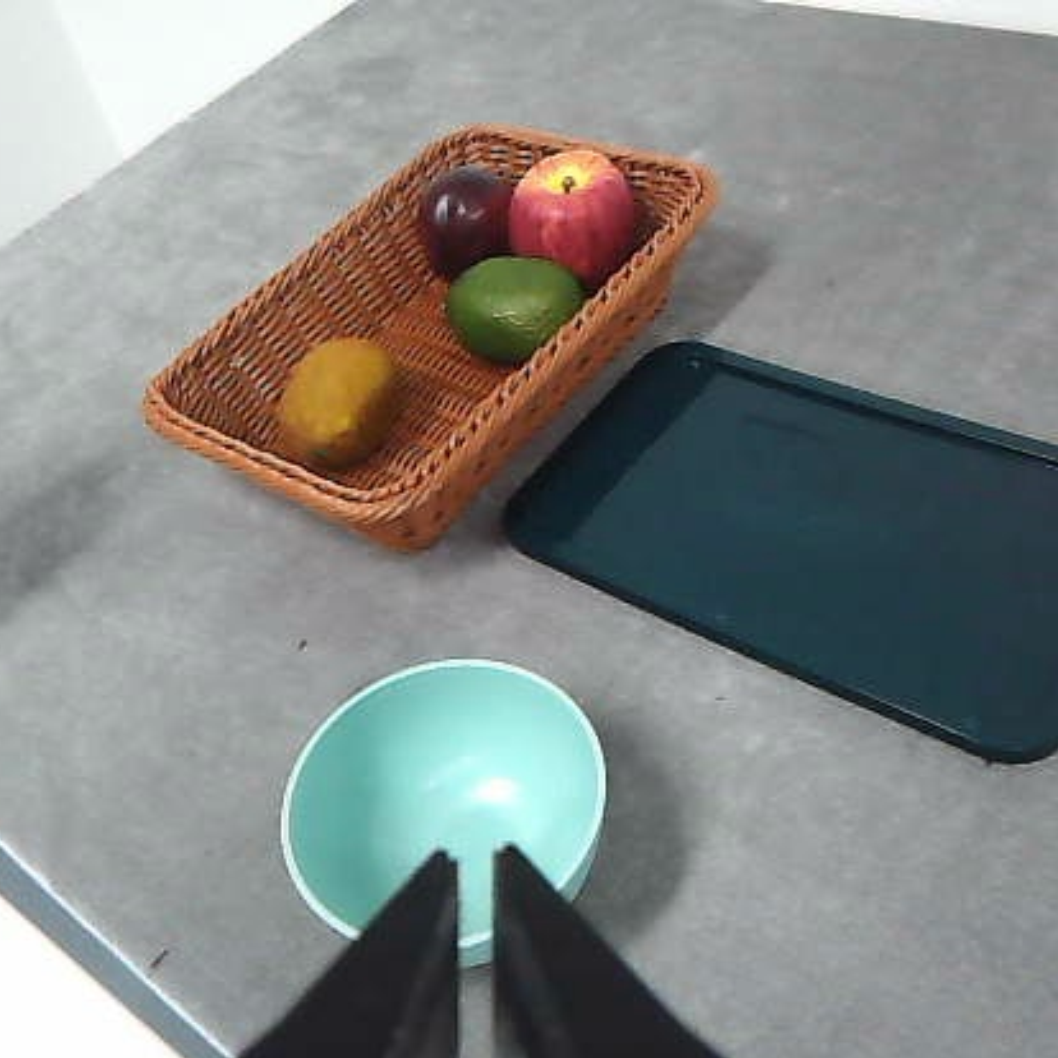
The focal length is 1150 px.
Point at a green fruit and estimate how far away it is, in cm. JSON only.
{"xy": [509, 305], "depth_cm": 58.9}
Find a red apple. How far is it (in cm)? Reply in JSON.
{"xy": [571, 218], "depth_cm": 59.9}
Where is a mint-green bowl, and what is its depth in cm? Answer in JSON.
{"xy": [468, 760], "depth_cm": 46.3}
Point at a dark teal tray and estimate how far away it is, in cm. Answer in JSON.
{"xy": [951, 573], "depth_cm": 48.9}
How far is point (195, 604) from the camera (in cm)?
58.0
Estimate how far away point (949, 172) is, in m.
0.673
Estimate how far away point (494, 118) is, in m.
0.829
